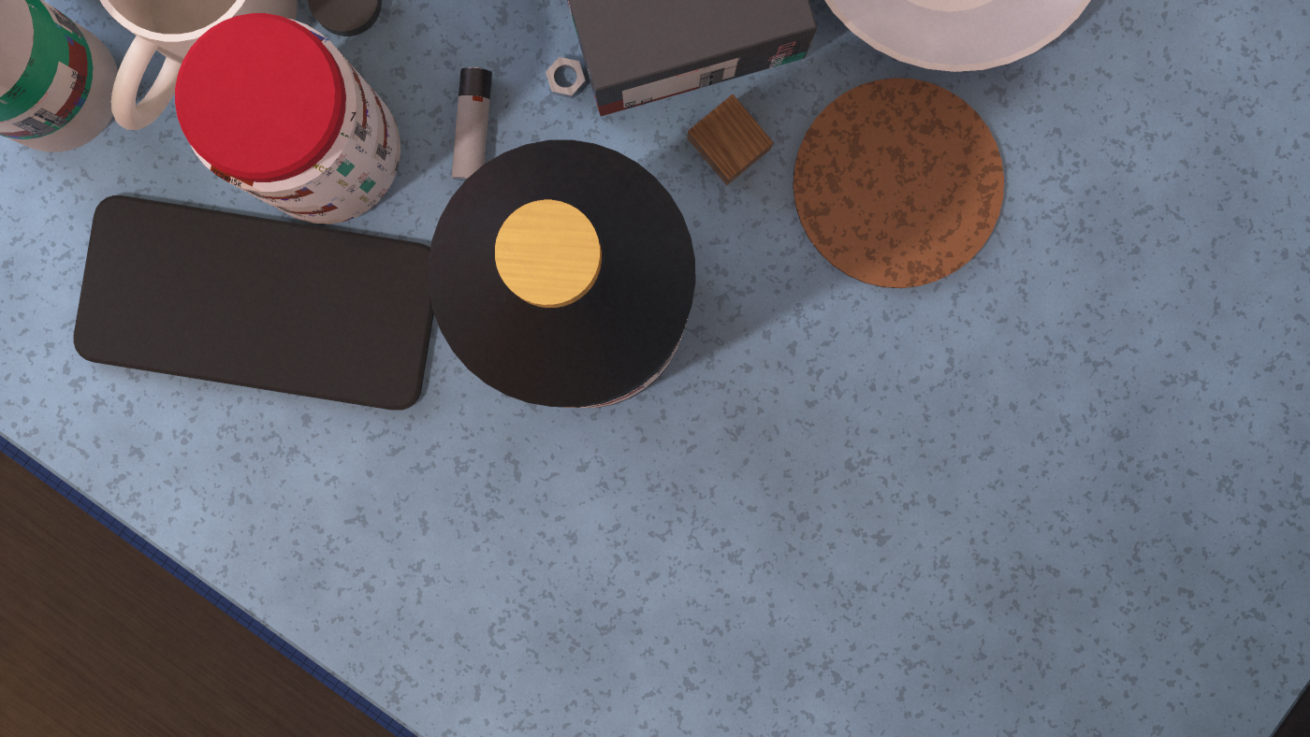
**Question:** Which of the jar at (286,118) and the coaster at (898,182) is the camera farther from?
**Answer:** The coaster.

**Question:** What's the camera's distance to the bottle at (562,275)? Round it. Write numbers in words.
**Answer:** Fifty-two centimetres.

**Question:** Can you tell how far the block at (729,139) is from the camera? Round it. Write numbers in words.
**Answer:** Eighty-one centimetres.

